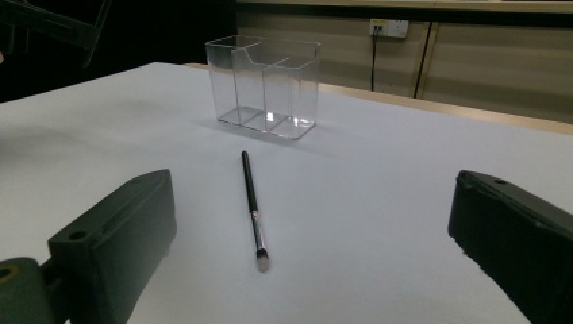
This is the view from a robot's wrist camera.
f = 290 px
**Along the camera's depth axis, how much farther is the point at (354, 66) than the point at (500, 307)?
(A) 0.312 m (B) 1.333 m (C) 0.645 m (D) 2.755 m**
(B)

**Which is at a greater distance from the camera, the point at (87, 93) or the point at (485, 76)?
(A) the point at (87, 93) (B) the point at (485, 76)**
(B)

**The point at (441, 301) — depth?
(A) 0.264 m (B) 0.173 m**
(B)

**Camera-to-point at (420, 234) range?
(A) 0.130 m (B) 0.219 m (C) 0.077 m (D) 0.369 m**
(B)

